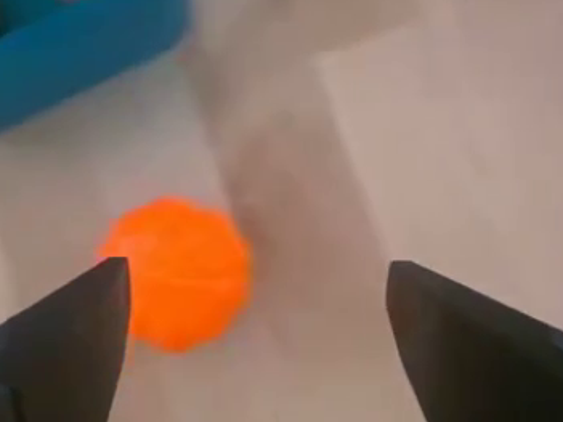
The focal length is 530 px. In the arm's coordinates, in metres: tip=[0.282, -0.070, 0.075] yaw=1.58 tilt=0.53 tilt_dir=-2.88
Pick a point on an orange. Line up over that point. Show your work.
Orange: at (175, 273)
Going straight down, the gripper lands at: (271, 296)
Gap right in the image ≈ -0.029 m
Gap up in the image ≈ 0.007 m
Image right, in the arm's axes = (cos(yaw), sin(yaw)) = (cos(1.58), sin(1.58)) = (-0.009, 1.000)
Image up, in the arm's axes = (-sin(yaw), cos(yaw)) = (-1.000, -0.009)
Move = gap right × image right + gap up × image up = -0.029 × (-0.009, 1.000) + 0.007 × (-1.000, -0.009) = (-0.007, -0.029) m
New position = tip + move = (0.282, -0.070) + (-0.007, -0.029) = (0.275, -0.099) m
Distance to move = √((-0.007)² + (-0.029)²) = 0.030 m
Lined up to begin with (within 0.02 m)? 0.030 ≥ 0.02, so no
